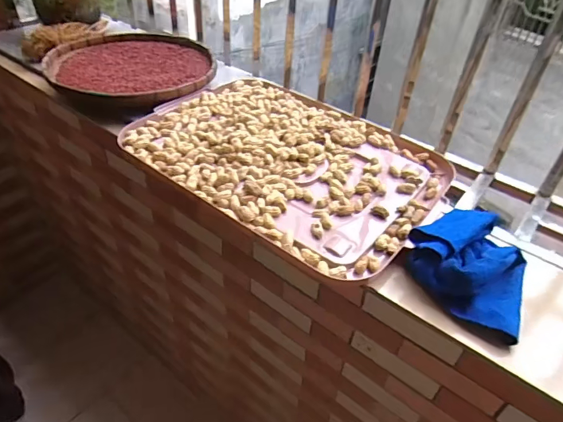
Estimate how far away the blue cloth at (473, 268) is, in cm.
60.6
